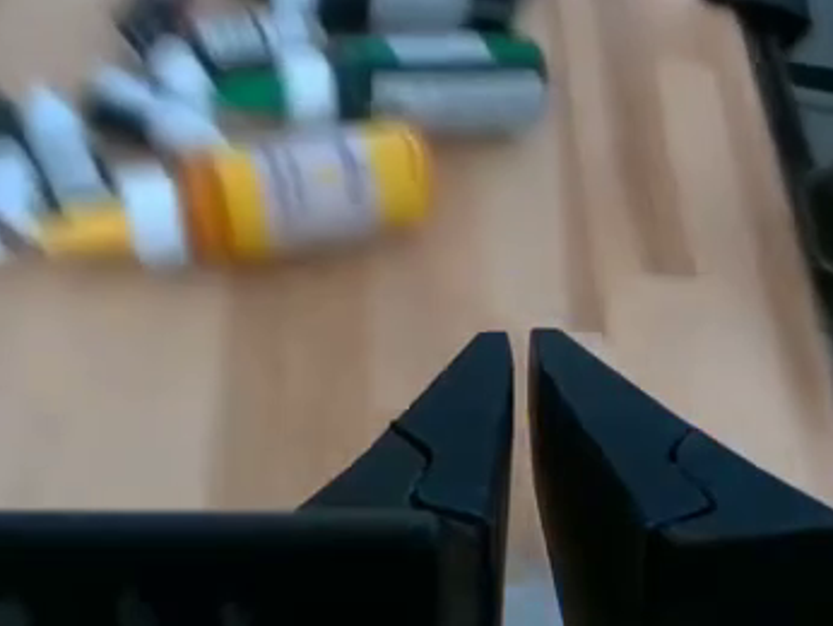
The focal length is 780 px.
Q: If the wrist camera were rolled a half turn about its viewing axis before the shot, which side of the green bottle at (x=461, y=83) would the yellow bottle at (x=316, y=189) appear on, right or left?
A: Right.
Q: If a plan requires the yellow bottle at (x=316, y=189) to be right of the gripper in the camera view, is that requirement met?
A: No.
